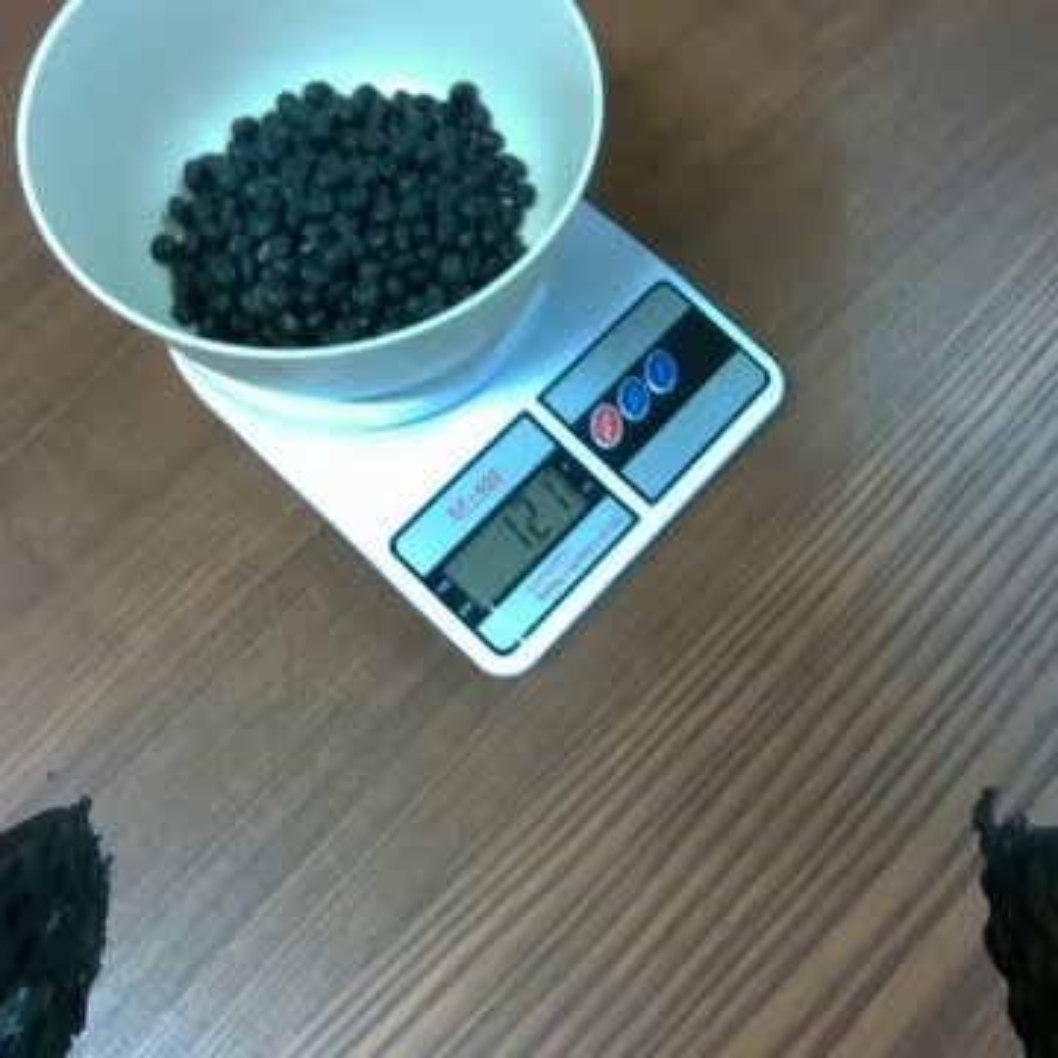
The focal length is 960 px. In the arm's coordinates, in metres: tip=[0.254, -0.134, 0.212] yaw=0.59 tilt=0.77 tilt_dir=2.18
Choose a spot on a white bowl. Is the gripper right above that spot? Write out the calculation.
White bowl: pixel (148, 69)
Going straight down, the gripper lands at: (574, 851)
Error right in the image ≈ -0.140 m
Error up in the image ≈ 0.240 m
Image right, in the arm's axes = (cos(yaw), sin(yaw)) = (cos(0.59), sin(0.59)) = (0.831, 0.556)
Image up, in the arm's axes = (-sin(yaw), cos(yaw)) = (-0.556, 0.831)
Move = error right * image right + error up * image up = -0.140 * (0.831, 0.556) + 0.240 * (-0.556, 0.831) = (-0.250, 0.122) m
Target = tip + move = (0.254, -0.134) + (-0.250, 0.122) = (0.004, -0.012) m
Distance to move = sqrt((-0.250)^2 + 0.122^2) = 0.278 m
Lined up (within 0.02 m)? 0.278 >= 0.02, so no
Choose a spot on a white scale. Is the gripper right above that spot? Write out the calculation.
White scale: pixel (501, 480)
Going straight down, the gripper lands at: (574, 851)
Error right in the image ≈ -0.026 m
Error up in the image ≈ 0.121 m
Image right, in the arm's axes = (cos(yaw), sin(yaw)) = (cos(0.59), sin(0.59)) = (0.831, 0.556)
Image up, in the arm's axes = (-sin(yaw), cos(yaw)) = (-0.556, 0.831)
Move = error right * image right + error up * image up = -0.026 * (0.831, 0.556) + 0.121 * (-0.556, 0.831) = (-0.089, 0.086) m
Target = tip + move = (0.254, -0.134) + (-0.089, 0.086) = (0.165, -0.048) m
Distance to move = sqrt((-0.089)^2 + 0.086^2) = 0.124 m
Lined up (within 0.02 m)? 0.124 >= 0.02, so no
